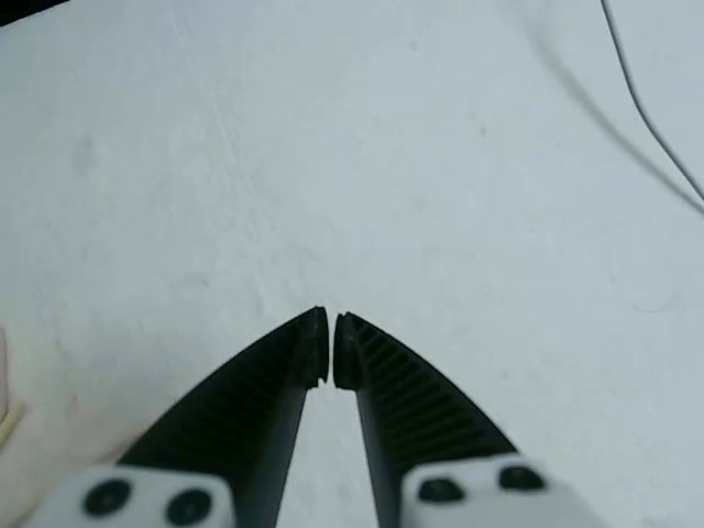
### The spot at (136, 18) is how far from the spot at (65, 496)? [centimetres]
Approx. 34.0 cm.

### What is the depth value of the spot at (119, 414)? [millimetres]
Approx. 261 mm.

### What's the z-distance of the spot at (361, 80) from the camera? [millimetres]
Approx. 315 mm.

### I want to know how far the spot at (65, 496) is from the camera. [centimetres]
Approx. 7.3 cm.

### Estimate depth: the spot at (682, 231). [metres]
Approx. 0.279 m.

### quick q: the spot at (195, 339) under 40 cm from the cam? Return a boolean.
True

